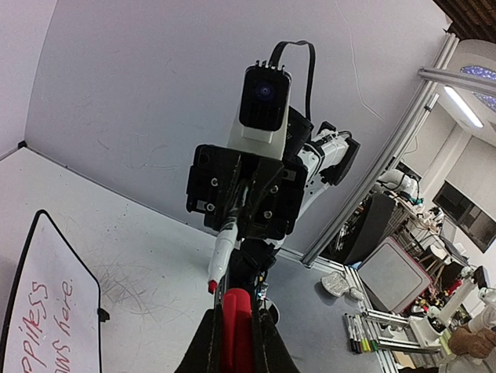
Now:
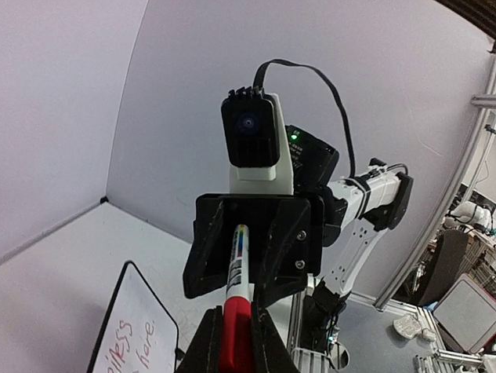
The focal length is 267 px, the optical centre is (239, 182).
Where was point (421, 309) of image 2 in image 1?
[348, 267]
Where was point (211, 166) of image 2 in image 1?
[137, 106]
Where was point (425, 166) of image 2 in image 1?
[363, 127]
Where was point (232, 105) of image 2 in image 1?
moved
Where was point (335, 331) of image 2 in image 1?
[264, 287]
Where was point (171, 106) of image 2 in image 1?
[99, 40]
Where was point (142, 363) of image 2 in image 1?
[62, 330]
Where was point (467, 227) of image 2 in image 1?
[391, 194]
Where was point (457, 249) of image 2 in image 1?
[383, 213]
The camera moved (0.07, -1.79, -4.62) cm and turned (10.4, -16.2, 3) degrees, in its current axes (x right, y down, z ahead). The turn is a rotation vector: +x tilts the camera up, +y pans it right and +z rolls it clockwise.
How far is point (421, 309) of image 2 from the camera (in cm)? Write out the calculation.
Match in image 1: (348, 267)
Lens distortion: too large to triangulate
Estimated depth ≈ 78.9 cm
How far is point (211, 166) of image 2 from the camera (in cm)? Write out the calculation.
Match in image 1: (137, 106)
Lens distortion: too large to triangulate
Estimated depth ≈ 78.6 cm
